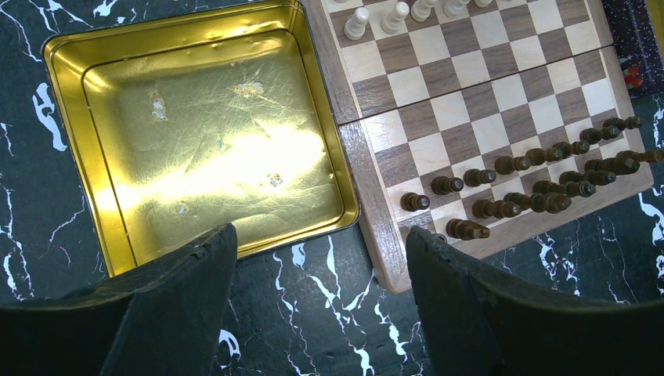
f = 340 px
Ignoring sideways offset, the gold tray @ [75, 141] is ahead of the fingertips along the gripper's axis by 8.1 centimetres.
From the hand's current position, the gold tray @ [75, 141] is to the left.
